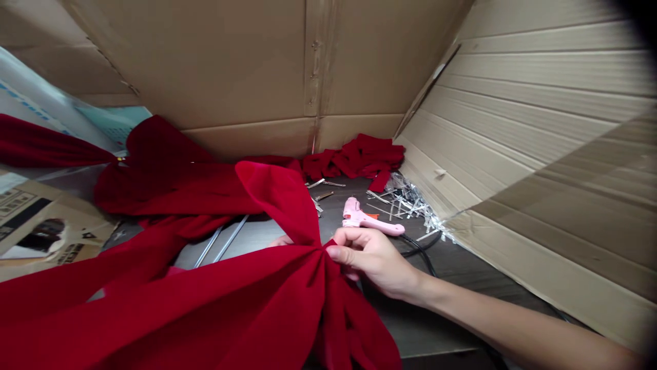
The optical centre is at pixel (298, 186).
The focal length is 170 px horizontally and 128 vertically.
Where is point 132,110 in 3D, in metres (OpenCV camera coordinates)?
(-0.334, -0.204, 0.333)

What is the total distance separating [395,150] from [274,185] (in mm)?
391

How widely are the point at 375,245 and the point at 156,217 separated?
1.323 feet

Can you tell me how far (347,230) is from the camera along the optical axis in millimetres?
197

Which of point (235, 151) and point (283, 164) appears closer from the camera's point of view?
point (235, 151)

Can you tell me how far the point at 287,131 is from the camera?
0.44m

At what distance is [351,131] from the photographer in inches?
18.77

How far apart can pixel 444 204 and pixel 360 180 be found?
18.8cm

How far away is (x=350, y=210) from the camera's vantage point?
13.00 inches

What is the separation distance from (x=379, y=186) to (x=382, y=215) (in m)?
0.11

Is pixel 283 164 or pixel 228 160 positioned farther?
pixel 283 164

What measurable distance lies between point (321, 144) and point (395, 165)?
226 millimetres

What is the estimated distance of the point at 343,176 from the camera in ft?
1.53

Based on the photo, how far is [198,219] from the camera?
313 millimetres

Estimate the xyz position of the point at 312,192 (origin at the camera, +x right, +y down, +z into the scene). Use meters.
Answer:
(0.032, 0.016, 0.410)

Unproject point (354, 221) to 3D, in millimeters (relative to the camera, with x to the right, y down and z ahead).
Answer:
(102, 85, 308)

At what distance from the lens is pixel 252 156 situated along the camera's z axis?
0.46m

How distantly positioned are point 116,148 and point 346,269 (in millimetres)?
595

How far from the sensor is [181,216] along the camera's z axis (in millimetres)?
315

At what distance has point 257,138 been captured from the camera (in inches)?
16.64
